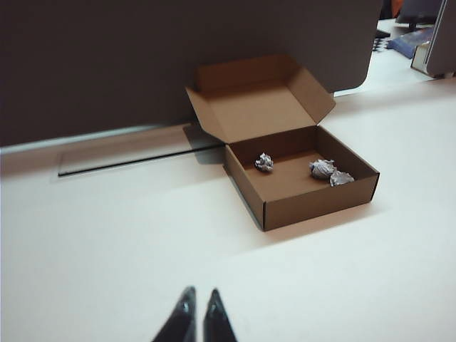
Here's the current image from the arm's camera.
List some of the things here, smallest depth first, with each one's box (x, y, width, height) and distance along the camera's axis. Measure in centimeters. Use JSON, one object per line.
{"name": "crumpled foil ball", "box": [309, 159, 27, 21], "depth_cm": 60.5}
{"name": "crumpled foil ball", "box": [254, 152, 20, 20], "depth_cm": 63.8}
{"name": "dark gray divider panel", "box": [0, 0, 381, 146], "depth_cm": 67.5}
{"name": "brown cardboard box", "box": [187, 55, 192, 175], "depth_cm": 70.7}

